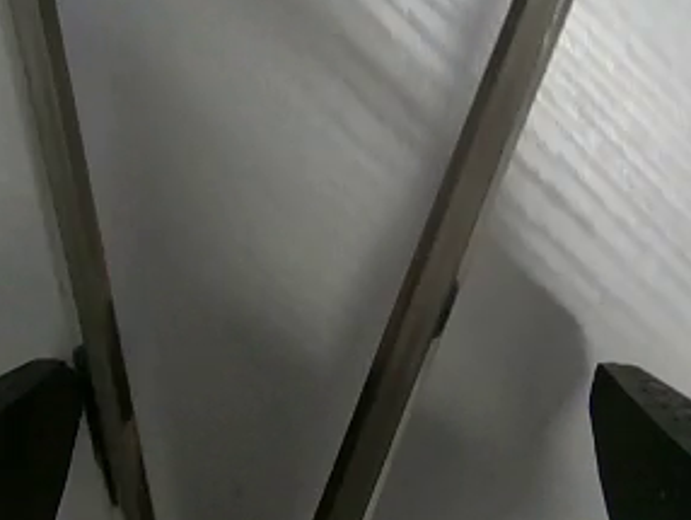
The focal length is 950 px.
Find the distance between the spot at column 370, row 177 and the camera. No need to be exact.
=> The camera is separated from the spot at column 370, row 177 by 6 inches.
Checking: how far is the spot at column 426, row 453 from the spot at column 370, row 177? No need to be exact.
=> A straight line from the spot at column 426, row 453 to the spot at column 370, row 177 would be 2 inches long.
Give me the direct distance from the spot at column 651, row 451 to the spot at column 160, row 146. No need to be exact.
=> The estimated distance from the spot at column 160, row 146 to the spot at column 651, row 451 is 3 inches.
Camera distance of the spot at column 160, row 146? No need to be exact.
=> The range from the camera to the spot at column 160, row 146 is 6 inches.
Determine whether the spot at column 651, row 451 or the spot at column 554, row 52 is closer to the camera.
=> Of the spot at column 554, row 52 and the spot at column 651, row 451, the one nearer the lens is the spot at column 651, row 451.
